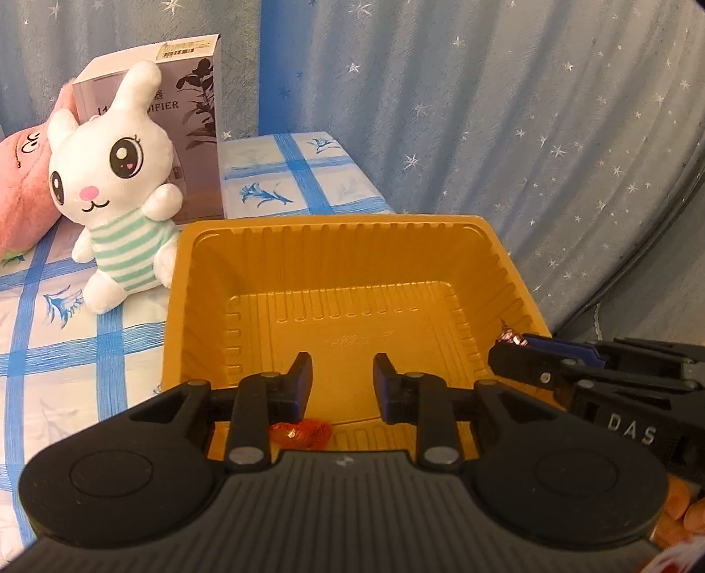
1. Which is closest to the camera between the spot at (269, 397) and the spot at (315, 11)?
The spot at (269, 397).
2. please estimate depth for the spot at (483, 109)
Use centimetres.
46.3 centimetres.
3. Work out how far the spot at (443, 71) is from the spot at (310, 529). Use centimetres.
57.6 centimetres.
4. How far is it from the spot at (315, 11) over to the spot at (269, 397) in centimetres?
51.1 centimetres.
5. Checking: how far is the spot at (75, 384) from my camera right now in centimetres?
19.8 centimetres.
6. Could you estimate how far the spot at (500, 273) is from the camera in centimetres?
27.3 centimetres.
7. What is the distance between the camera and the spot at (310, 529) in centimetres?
4.3 centimetres.
